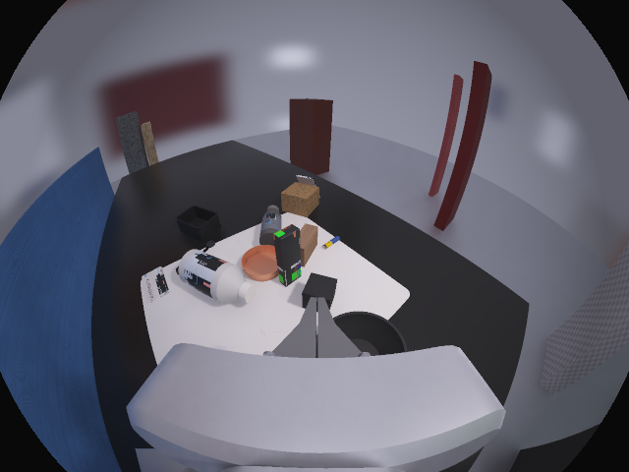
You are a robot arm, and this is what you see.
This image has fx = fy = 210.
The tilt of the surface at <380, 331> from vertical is 40 degrees.
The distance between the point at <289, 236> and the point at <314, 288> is 8.4 cm.
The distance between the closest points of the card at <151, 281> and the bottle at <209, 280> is 4.6 cm.
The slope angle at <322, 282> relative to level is 0 degrees.
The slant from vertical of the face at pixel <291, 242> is 0 degrees.
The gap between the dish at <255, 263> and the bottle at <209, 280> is 1.3 cm.
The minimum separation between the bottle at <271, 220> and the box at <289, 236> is 6.6 cm.
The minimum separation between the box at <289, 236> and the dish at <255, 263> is 0.9 cm.
